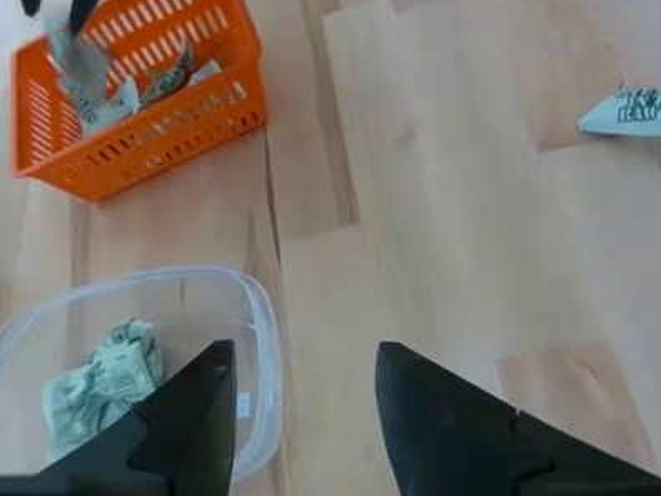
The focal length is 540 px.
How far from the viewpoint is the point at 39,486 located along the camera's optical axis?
0.03 m

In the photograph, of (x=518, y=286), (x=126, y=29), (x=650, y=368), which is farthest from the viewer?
(x=126, y=29)

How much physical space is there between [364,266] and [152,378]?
115mm

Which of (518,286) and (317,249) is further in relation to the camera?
(317,249)

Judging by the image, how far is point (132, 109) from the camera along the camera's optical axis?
33.4 cm

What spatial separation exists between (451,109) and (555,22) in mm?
72

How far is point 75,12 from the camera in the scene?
27.1 centimetres

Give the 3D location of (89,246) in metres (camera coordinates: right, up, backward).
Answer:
(-0.148, 0.001, -0.316)

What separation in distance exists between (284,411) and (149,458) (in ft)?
0.63

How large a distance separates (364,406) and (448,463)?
166 millimetres

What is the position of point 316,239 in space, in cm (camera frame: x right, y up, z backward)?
(-0.8, 0.4, -28.1)

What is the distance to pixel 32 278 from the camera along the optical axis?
31.6 centimetres

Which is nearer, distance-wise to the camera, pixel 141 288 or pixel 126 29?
pixel 141 288

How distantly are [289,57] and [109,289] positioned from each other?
0.18 meters

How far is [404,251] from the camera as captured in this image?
26.6 cm

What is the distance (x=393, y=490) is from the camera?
21.9 centimetres

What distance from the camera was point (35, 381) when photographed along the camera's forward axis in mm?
282

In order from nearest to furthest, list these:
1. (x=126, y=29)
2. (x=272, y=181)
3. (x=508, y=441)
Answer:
(x=508, y=441), (x=272, y=181), (x=126, y=29)

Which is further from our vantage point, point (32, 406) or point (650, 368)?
point (32, 406)

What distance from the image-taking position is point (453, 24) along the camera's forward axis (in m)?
0.32

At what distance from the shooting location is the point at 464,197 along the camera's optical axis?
0.889ft

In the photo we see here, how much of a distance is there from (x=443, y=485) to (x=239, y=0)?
28.5 cm

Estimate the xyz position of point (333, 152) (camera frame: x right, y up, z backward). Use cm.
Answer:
(0.0, 5.2, -30.2)
